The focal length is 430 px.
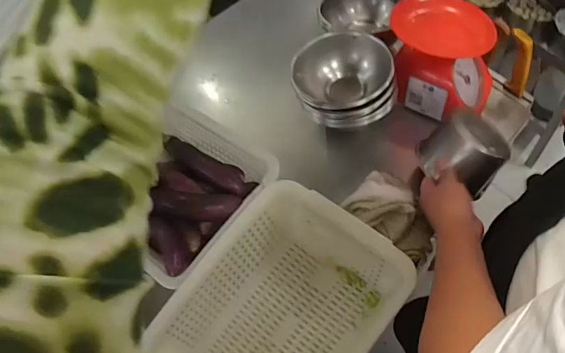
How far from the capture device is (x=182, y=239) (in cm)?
58.2

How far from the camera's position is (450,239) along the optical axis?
1.473ft

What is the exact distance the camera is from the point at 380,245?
1.704 ft

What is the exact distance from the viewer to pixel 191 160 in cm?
69.2

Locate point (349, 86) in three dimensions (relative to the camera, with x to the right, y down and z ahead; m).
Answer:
(0.105, -0.151, 0.694)

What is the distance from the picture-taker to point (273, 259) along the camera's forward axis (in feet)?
2.039

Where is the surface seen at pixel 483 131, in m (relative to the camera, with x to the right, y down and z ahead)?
(0.278, -0.072, 0.558)

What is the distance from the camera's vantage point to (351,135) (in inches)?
29.22

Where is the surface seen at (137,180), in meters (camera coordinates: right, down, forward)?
(-0.061, 0.000, 0.173)

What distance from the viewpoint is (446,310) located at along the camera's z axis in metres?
0.368

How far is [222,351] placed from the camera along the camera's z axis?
1.841ft

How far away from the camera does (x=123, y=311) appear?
144 millimetres
